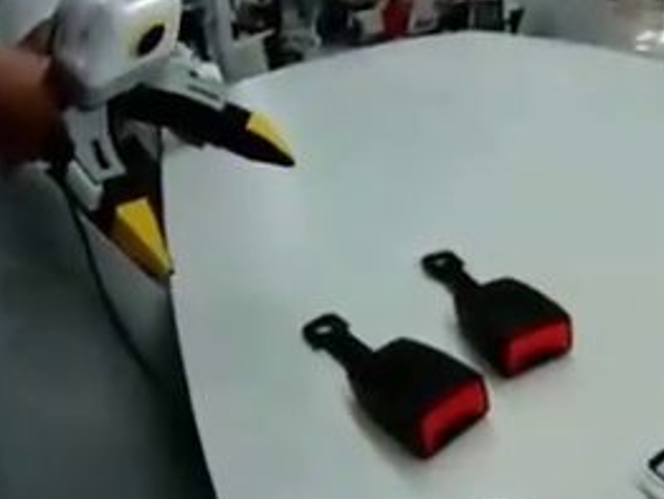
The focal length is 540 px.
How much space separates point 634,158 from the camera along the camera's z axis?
22.58 inches

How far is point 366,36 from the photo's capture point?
487.1cm

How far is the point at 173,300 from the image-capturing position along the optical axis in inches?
19.72

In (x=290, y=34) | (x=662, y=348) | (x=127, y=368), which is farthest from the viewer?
(x=290, y=34)

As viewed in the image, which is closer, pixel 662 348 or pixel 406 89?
pixel 662 348

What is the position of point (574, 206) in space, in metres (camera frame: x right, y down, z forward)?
(0.228, -0.048, 0.483)

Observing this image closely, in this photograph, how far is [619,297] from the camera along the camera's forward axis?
34.5 centimetres

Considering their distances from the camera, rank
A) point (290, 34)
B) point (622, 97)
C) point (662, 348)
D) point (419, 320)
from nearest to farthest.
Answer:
point (662, 348) < point (419, 320) < point (622, 97) < point (290, 34)

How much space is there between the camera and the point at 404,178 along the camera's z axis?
619 millimetres

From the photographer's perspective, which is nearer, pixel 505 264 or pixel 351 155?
pixel 505 264

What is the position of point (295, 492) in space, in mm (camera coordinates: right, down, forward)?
(-26, 128, 272)

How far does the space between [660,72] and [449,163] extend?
2.469 feet

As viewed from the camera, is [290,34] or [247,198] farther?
[290,34]

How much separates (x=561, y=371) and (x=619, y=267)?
13.4 centimetres

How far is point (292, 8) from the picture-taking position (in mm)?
5173

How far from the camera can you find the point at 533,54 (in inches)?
49.92

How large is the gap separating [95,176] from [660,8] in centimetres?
524.9

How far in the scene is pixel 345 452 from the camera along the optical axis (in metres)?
0.287

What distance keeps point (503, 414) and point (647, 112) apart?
681 millimetres

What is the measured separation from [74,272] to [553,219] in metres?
0.536

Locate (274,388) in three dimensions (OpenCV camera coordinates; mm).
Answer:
(-40, 89, 351)

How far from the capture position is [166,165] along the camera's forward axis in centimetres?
96.6

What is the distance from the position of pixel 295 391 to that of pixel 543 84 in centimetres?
83.9
